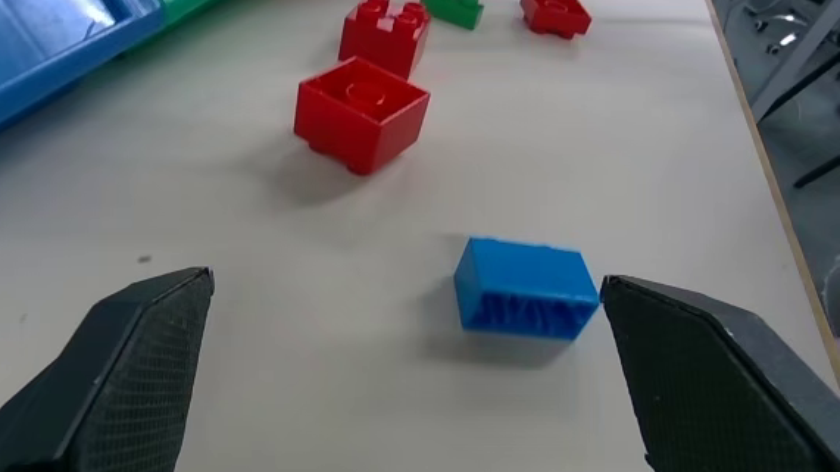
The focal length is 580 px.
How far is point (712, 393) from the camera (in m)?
0.071
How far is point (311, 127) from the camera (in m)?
0.195
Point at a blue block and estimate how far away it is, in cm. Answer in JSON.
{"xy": [527, 288], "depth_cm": 14.6}
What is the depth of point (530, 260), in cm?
15.4
